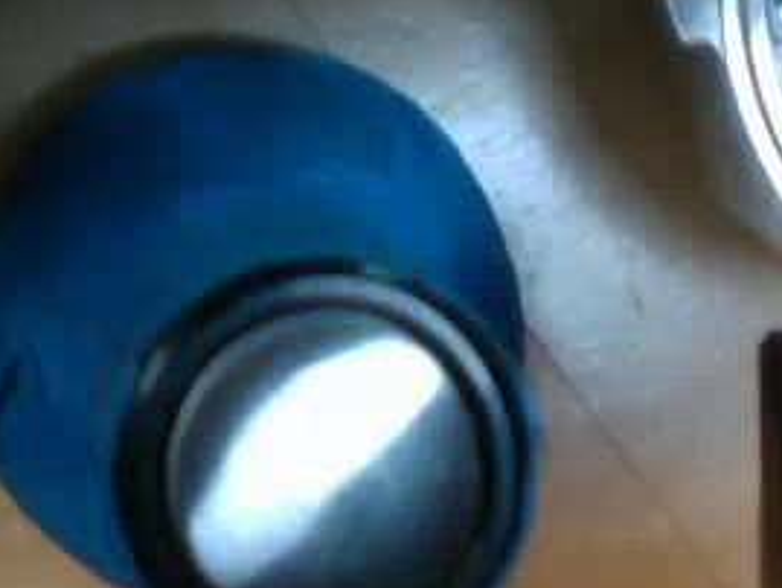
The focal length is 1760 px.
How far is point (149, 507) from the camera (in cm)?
9.9
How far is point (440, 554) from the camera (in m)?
0.10
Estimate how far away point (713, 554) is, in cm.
17.3
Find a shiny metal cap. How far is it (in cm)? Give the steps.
Pixel: (321, 484)
Opposite edges: (134, 540), (509, 415)
Size in the image = √((509 − 134)² + (540 − 415)²) = 395 px
True size ≈ 2.2 cm
Depth = focal length × true size / size in the image = 1760 × 2.2 / 395 = 9.8 cm
